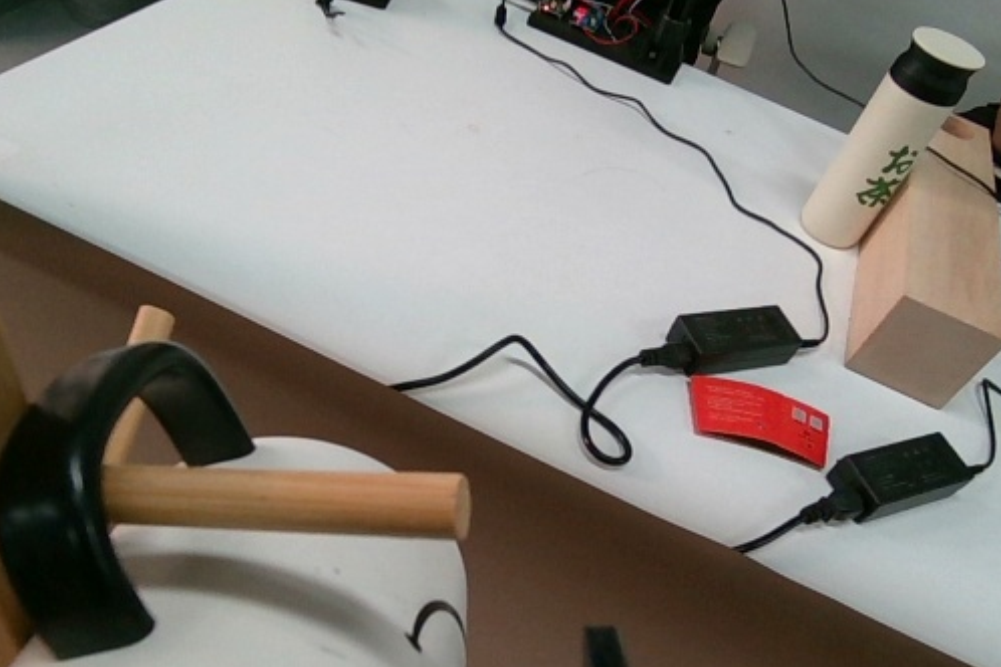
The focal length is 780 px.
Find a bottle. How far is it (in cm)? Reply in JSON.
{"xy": [923, 85], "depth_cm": 69.3}
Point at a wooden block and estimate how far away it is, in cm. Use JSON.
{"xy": [929, 306], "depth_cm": 62.7}
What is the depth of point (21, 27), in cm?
200.6
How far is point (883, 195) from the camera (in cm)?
77.1
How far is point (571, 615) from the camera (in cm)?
47.2
